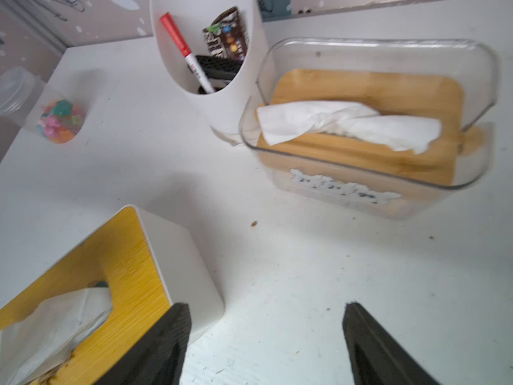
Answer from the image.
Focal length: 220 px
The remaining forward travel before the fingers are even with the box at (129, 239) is 9.7 cm.
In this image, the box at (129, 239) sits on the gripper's left.
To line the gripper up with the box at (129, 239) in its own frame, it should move 12.7 cm to the left and 4.0 cm down.
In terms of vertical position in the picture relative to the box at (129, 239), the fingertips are further down.
